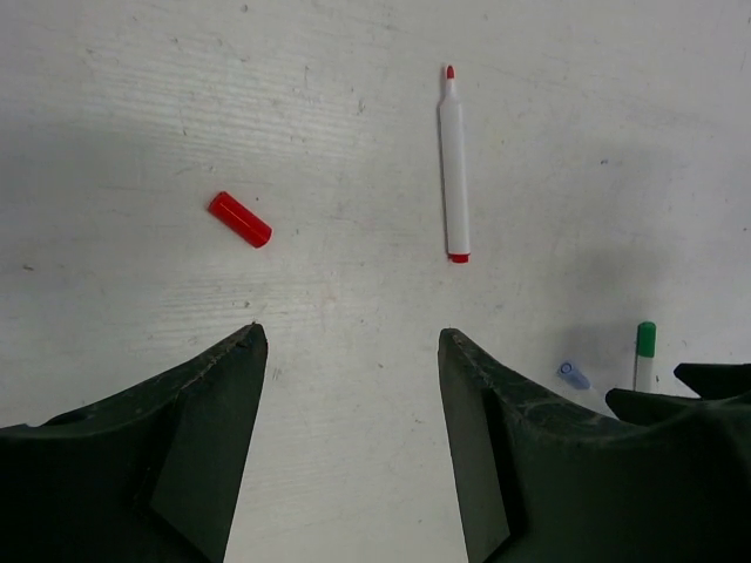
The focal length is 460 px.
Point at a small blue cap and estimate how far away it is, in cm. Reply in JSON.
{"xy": [569, 372], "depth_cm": 36.3}
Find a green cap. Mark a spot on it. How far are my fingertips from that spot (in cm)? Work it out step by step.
Where the fingertips would meet: pixel (350, 337), depth ≈ 14.9 cm
Green cap: pixel (648, 329), depth ≈ 39.5 cm
Forward = object depth - fingertip depth = 39.5 - 14.9 = 24.6 cm
Right of the fingertips ≈ 24.9 cm
Down from the fingertips ≈ 2.1 cm
Straight-line distance = √(forward² + right² + down²) = √(24.6² + 24.9² + 2.1²) = 35.1 cm
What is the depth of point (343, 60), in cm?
22.7
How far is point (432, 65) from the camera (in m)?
0.249
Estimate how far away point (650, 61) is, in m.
0.322
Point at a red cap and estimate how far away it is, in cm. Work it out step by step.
Location: (225, 208)
Edge pixels: (214, 198), (267, 241)
Size in the image = √((267 - 214)² + (241 - 198)²) = 68 px
Real size ≈ 3.1 cm
Depth = focal length · real size / size in the image = 460 · 3.1 / 68 = 21.0 cm
